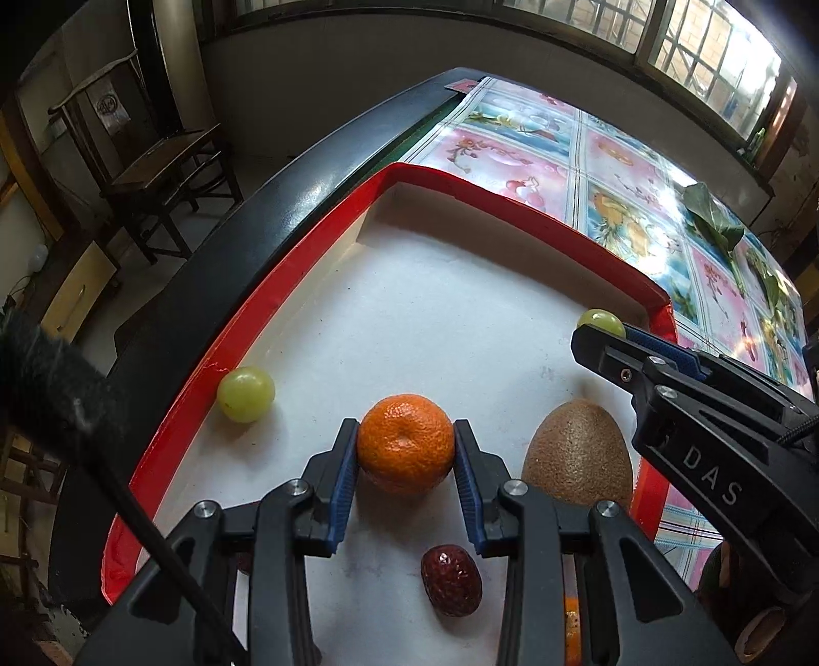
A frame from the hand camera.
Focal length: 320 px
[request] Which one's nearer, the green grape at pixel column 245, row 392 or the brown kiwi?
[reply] That would be the brown kiwi.
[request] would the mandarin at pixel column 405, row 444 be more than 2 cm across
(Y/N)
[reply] Y.
